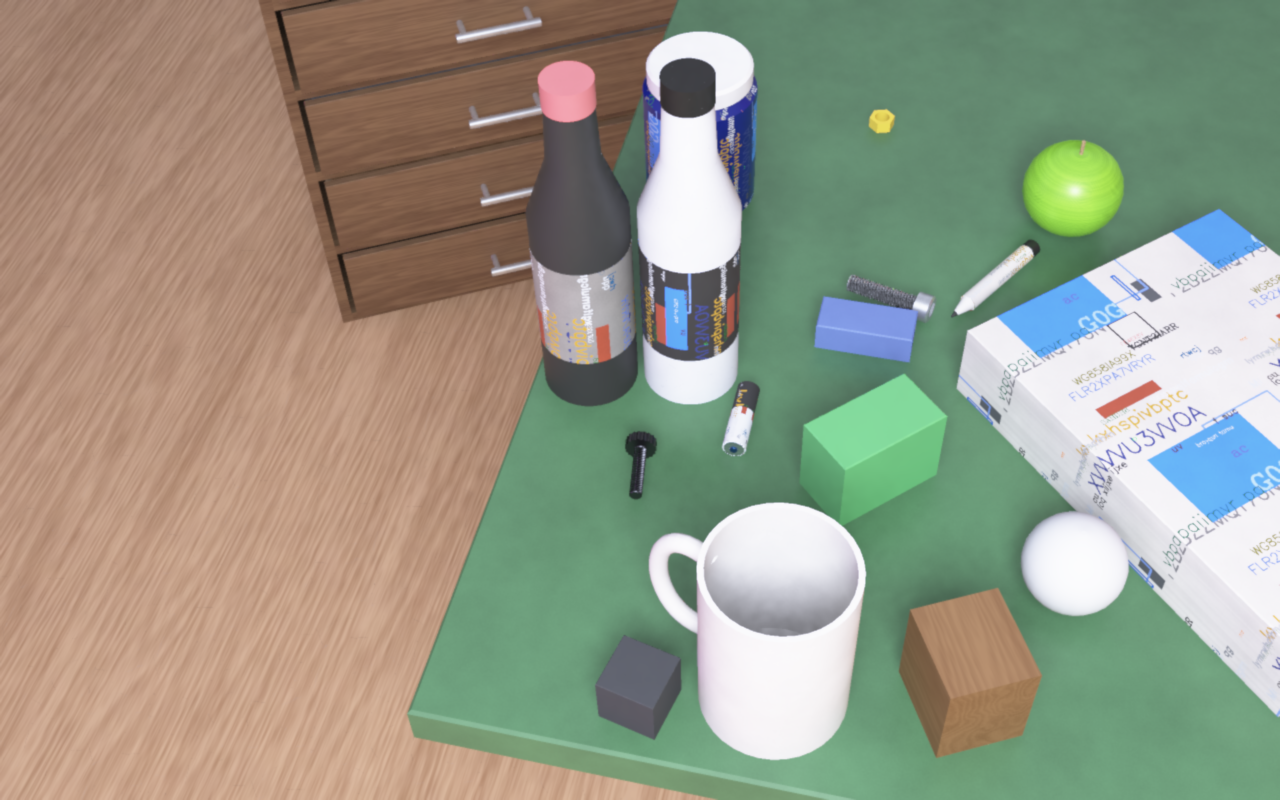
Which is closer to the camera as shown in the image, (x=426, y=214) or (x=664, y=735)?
(x=664, y=735)

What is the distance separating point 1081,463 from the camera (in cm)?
85.6

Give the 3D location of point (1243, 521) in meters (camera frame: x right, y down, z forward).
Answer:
(0.324, 0.065, 0.807)

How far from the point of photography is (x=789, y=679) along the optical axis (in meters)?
0.723

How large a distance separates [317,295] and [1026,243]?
1.318 metres

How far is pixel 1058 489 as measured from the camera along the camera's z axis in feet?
2.918

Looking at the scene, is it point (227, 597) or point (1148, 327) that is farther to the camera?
point (227, 597)

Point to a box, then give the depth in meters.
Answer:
(866, 329), 0.954 meters

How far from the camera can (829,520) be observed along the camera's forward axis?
743 mm

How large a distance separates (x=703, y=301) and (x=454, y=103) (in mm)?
1058

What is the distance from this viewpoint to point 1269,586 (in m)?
0.780

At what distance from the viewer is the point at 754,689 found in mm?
735

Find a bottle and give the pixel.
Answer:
(689, 246)

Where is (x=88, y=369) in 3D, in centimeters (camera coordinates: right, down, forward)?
(-74.9, -4.1, 204.3)

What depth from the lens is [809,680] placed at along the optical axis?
0.728 m

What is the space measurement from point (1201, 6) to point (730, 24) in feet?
1.235

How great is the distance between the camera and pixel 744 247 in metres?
1.038

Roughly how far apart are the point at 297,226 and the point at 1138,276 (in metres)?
1.533

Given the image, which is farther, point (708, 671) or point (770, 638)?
point (708, 671)
